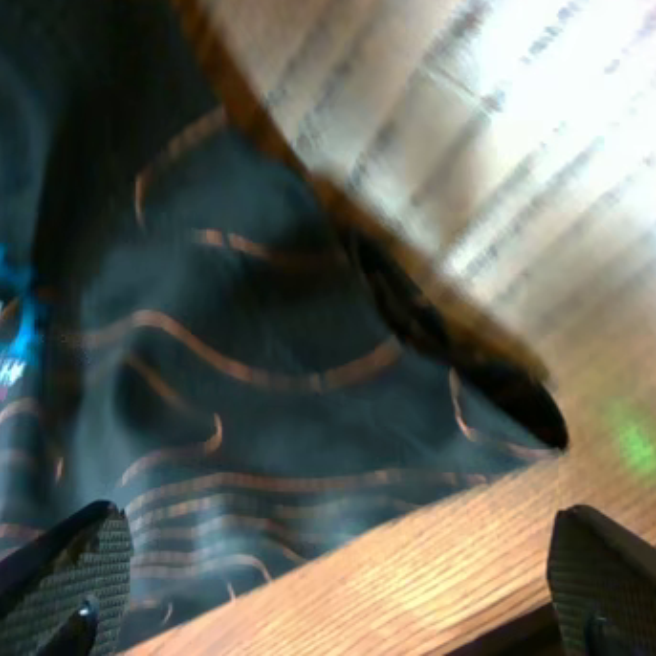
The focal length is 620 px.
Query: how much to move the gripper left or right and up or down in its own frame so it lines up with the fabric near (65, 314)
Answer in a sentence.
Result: The sideways and vertical offset from the gripper's axis to the fabric near (65, 314) is 4.6 cm left and 2.7 cm up.
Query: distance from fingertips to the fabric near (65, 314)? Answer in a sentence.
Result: The straight-line distance between the gripper tips and the fabric is 5.8 cm.
